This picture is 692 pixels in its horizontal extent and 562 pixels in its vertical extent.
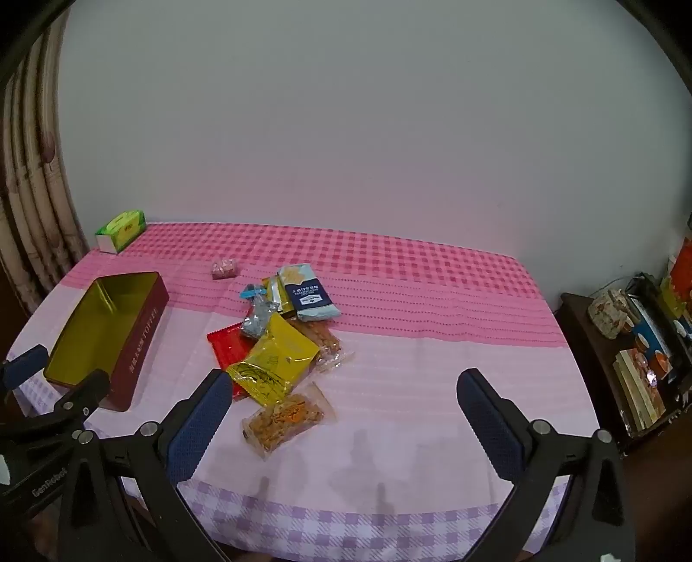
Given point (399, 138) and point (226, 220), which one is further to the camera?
point (226, 220)

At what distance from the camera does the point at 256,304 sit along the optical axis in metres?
0.347

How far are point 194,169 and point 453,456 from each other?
745 millimetres

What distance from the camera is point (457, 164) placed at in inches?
18.77

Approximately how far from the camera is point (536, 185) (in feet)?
1.536

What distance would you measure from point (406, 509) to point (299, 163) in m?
0.606

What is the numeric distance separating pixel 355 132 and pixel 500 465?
0.548 m

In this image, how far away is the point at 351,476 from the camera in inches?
8.94

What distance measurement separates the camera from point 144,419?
0.765 ft

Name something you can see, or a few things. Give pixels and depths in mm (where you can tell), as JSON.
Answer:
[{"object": "dark blue packet", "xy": [309, 295], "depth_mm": 375}, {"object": "green tissue box", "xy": [121, 231], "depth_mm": 491}, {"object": "gold packet", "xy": [273, 359], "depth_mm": 290}, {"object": "cup", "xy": [642, 342]}, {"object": "small pink packet", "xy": [224, 267], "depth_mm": 441}, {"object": "red packet", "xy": [227, 346], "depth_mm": 326}]

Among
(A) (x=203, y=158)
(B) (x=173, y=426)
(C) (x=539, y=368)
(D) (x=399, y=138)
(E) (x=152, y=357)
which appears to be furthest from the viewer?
(A) (x=203, y=158)

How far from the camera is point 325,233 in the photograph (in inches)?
23.16

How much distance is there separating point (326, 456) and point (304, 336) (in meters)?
0.147

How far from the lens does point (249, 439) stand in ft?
0.805

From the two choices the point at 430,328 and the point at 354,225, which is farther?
the point at 354,225

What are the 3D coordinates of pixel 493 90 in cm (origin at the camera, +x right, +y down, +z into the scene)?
(29.9, -41.3, 35.8)

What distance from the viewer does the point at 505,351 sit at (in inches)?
14.30

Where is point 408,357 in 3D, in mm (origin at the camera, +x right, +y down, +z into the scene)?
(85, 87, 350)
